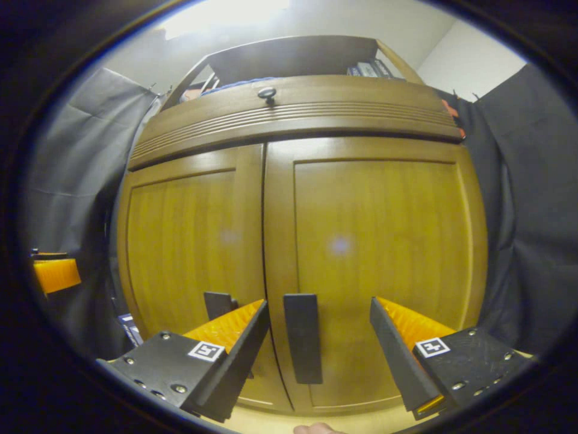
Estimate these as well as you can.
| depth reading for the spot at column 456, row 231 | 6 in |
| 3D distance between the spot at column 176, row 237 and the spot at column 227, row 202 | 4 in |
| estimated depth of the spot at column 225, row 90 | 11 in |
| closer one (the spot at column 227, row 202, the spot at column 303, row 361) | the spot at column 303, row 361 |
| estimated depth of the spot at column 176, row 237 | 9 in |
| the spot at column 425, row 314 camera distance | 6 in |
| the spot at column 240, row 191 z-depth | 8 in |
